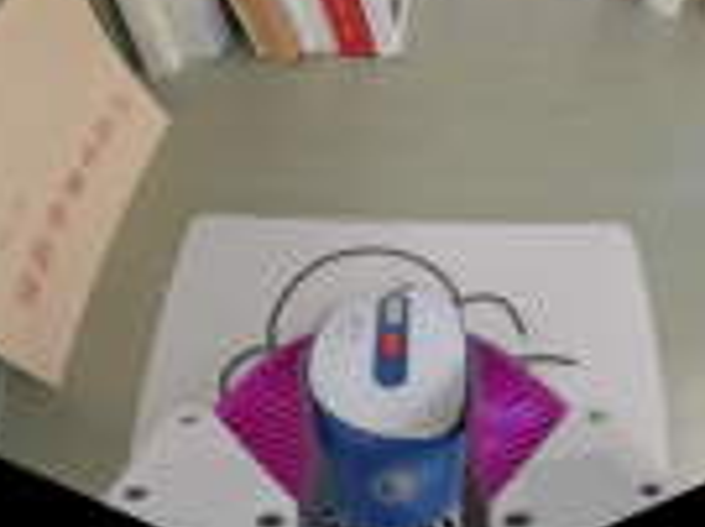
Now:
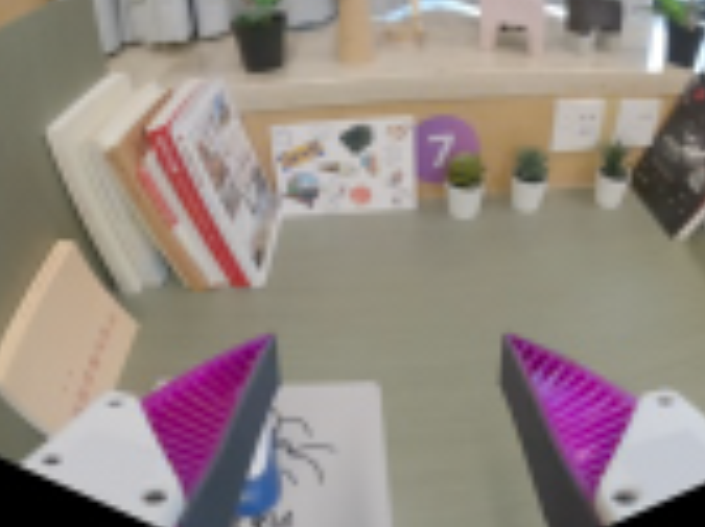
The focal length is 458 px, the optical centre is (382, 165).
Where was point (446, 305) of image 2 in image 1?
[685, 115]
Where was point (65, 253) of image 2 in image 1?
out of view
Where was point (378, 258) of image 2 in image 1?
[572, 37]
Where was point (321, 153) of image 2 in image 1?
out of view
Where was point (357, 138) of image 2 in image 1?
out of view
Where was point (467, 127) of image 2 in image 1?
out of view
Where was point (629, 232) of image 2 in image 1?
out of view
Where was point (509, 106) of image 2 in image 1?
out of view
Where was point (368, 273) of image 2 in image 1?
[563, 55]
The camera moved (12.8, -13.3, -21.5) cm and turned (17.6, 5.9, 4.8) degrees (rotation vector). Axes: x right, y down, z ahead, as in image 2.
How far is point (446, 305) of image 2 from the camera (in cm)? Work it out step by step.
Match in image 1: (685, 115)
Lens distortion: too large to triangulate
Depth by eye ≈ 54.1 cm
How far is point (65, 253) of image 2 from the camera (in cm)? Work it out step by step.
Match in image 1: out of view, so can't triangulate
Depth by eye ≈ 41.6 cm
